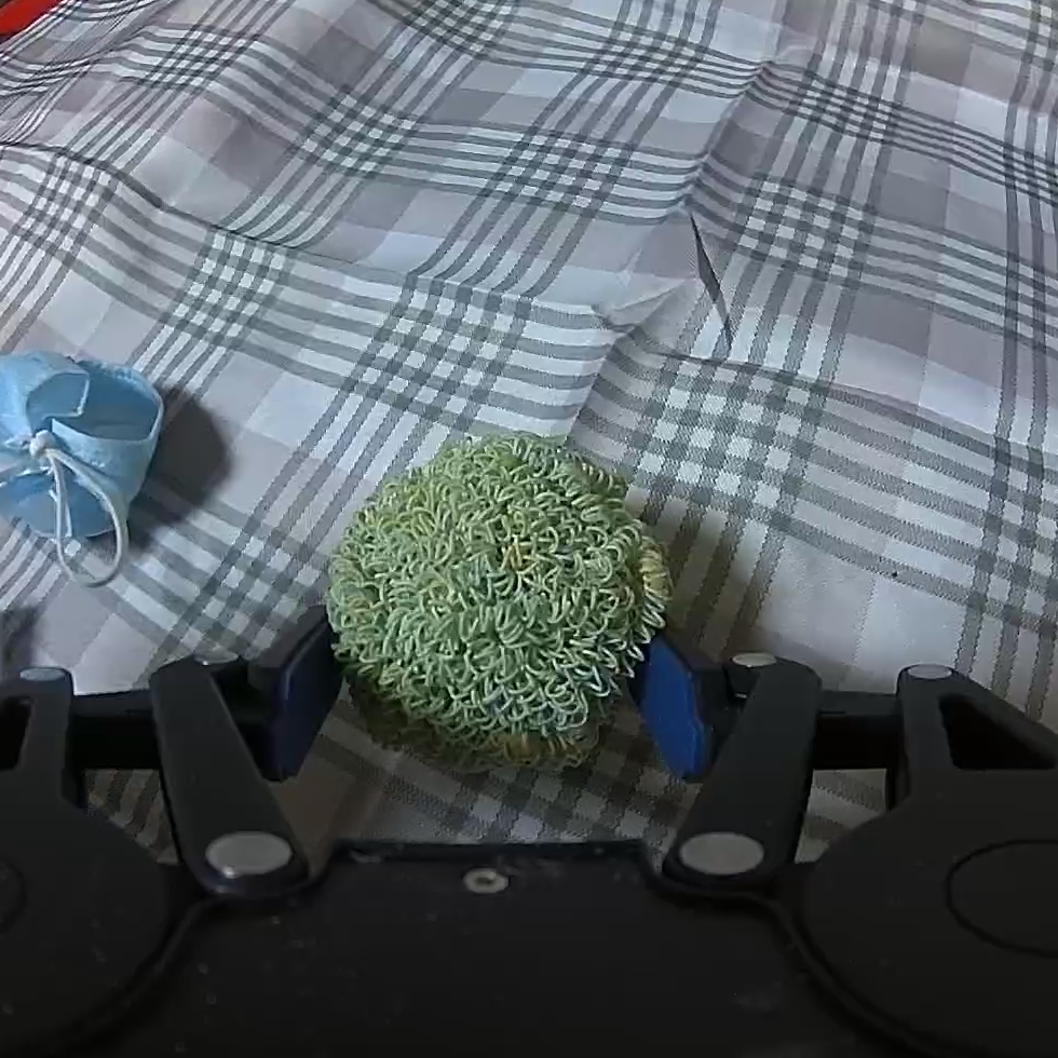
the green fuzzy ball seen at column 497, row 599 real width:
5 centimetres
dist the checked blanket seen at column 868, row 165 to the green fuzzy ball seen at column 497, row 599:
24 centimetres
the green fuzzy ball seen at column 497, row 599 vs the checked blanket seen at column 868, row 165 farther:
the checked blanket
